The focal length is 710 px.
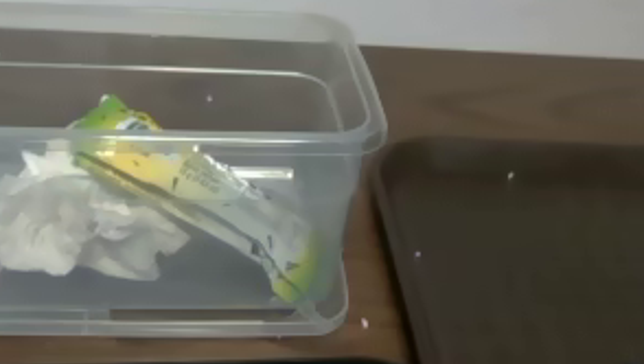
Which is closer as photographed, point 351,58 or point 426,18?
point 351,58

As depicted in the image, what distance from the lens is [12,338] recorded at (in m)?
0.304

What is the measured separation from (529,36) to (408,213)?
0.939 feet

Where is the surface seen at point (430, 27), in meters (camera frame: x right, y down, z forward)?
(0.091, -0.131, 0.609)

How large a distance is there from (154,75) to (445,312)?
0.194 meters

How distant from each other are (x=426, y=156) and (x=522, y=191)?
0.202 feet

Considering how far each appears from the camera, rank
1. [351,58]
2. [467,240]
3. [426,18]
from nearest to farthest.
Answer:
[351,58] < [467,240] < [426,18]

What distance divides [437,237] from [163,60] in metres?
0.178

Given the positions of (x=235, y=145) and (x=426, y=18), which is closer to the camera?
(x=235, y=145)

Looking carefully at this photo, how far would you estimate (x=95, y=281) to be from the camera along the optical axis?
1.009 ft

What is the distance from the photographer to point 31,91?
0.378m

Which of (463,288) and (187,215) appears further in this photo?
(463,288)

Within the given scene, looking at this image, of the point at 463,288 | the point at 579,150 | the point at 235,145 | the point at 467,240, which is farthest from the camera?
the point at 579,150

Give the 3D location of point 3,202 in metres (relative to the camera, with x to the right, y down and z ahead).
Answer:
(-0.129, 0.008, 0.278)

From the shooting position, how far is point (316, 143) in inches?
10.76

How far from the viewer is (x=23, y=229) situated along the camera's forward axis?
0.287m

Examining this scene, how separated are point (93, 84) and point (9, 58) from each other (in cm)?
4.6

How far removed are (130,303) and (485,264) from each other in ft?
0.605

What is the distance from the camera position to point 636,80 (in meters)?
0.609

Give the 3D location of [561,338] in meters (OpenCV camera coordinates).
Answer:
(0.111, 0.073, 0.346)

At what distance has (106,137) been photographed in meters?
0.266

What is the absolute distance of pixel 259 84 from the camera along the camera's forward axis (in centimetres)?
38.7

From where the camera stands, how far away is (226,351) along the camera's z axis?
0.315m
